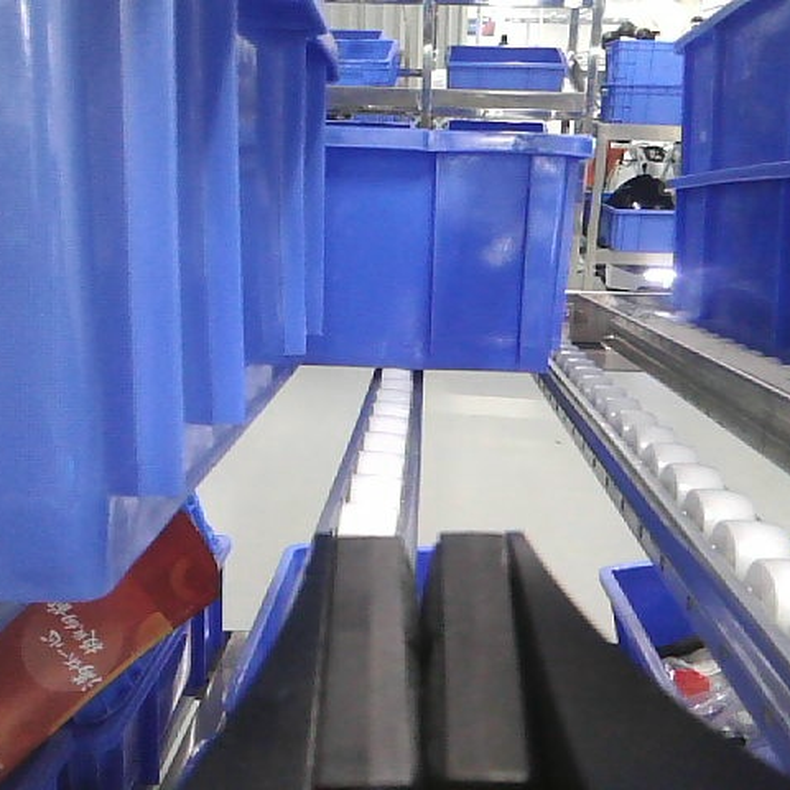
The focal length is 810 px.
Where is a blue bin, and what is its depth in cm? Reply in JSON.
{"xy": [448, 223], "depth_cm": 59.8}
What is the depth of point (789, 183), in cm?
68.3
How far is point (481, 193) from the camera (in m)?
0.59
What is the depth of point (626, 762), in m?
0.07
